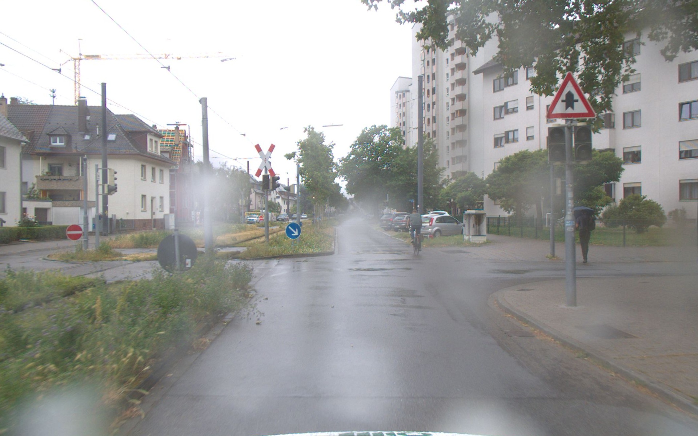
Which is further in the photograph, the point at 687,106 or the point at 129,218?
the point at 129,218

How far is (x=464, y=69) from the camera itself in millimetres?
9757

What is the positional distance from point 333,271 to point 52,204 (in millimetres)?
32764

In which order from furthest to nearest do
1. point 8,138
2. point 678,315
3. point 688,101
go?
point 688,101 → point 8,138 → point 678,315

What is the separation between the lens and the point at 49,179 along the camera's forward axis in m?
51.7

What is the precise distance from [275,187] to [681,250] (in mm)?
15736

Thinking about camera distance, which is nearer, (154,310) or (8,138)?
(154,310)

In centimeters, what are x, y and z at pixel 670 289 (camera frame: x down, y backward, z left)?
(140, -1155, -621)

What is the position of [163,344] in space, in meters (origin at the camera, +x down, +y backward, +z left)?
(1.25, -5.88, 1.92)

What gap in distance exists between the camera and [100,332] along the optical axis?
559cm

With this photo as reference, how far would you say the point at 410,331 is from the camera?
7.95 metres

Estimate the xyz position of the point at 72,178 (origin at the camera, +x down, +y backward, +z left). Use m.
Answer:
(-3.06, -51.84, 24.94)

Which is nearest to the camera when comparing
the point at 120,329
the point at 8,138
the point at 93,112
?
the point at 120,329

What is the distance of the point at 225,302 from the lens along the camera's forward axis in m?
9.03

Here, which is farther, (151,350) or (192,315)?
(192,315)

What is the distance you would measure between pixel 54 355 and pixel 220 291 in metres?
4.47

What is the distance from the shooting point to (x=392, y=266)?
17.2 metres

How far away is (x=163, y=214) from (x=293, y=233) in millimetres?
43636

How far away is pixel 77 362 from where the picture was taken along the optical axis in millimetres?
4653

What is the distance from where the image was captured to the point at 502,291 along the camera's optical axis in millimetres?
11475

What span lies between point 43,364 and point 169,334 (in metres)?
1.68

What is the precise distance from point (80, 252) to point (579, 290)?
17.7 meters

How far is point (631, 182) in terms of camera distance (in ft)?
155
